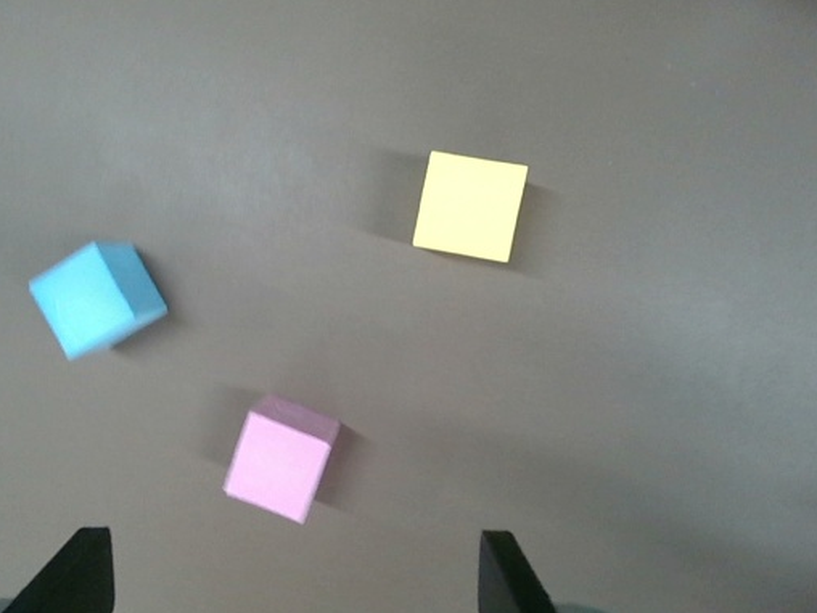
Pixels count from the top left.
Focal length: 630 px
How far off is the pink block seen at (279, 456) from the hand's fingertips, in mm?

271

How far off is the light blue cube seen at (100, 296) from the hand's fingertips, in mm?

322

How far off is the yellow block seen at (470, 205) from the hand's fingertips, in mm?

283

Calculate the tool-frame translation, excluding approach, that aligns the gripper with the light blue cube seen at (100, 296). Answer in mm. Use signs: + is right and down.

-154, -62

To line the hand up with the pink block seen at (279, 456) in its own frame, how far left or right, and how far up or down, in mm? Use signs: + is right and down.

-29, 48

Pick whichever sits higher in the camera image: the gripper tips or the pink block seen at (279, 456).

the pink block seen at (279, 456)

